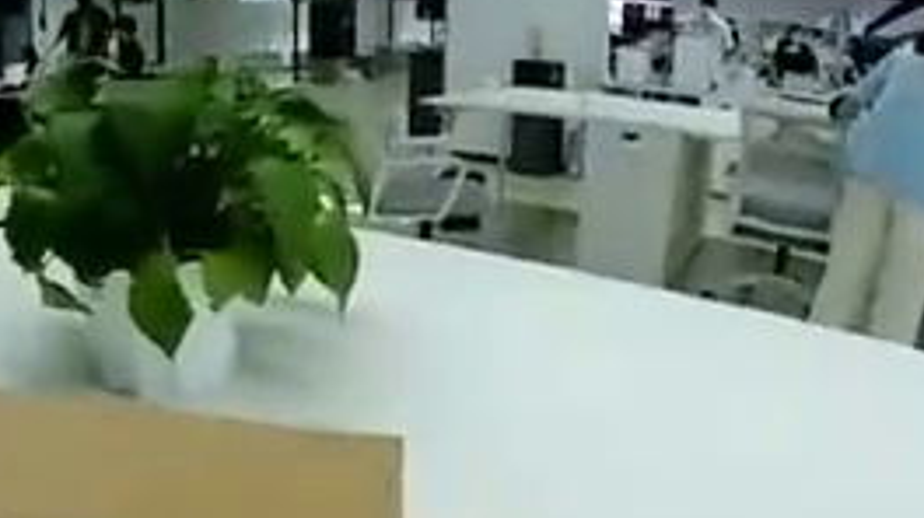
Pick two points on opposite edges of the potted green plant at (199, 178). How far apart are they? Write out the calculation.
Physical size ≈ 25.3 cm
Endpoints: (75, 309), (285, 89)
Apparent size = √((285 - 75)² + (309 - 89)²) = 304 px
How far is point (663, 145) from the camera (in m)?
2.696
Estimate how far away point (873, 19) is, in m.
4.352
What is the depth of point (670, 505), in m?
0.478
